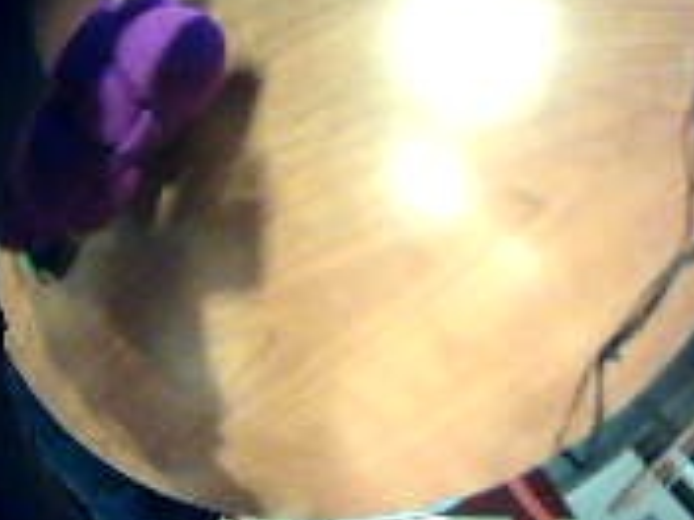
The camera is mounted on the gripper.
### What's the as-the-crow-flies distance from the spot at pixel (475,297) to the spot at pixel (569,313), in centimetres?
6.6

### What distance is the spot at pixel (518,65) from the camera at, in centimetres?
8.4

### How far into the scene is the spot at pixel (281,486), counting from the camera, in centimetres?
17.5

